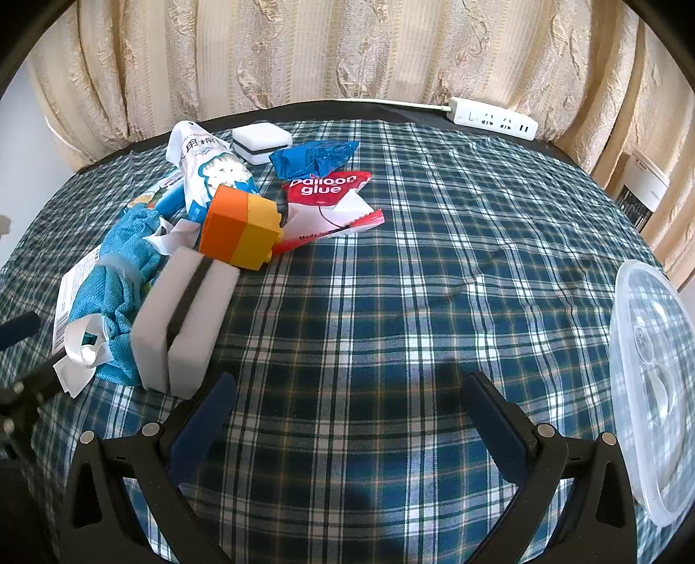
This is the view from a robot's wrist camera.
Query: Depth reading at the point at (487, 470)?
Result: 8.7 cm.
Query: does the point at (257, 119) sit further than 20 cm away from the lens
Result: Yep.
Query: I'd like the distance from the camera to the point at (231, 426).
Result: 10.0 cm.
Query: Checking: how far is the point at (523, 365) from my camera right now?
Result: 11.6 cm.
